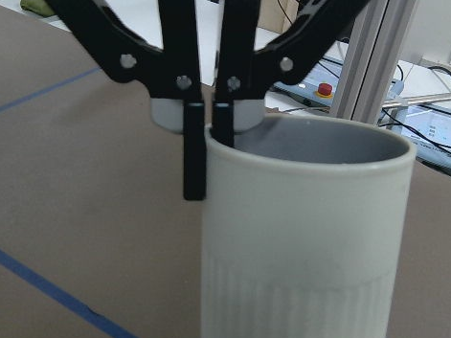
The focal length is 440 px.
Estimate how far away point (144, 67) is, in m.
0.15
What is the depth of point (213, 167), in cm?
15.6
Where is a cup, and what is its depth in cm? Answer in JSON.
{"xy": [305, 203], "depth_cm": 14.1}
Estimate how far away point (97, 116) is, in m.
0.59
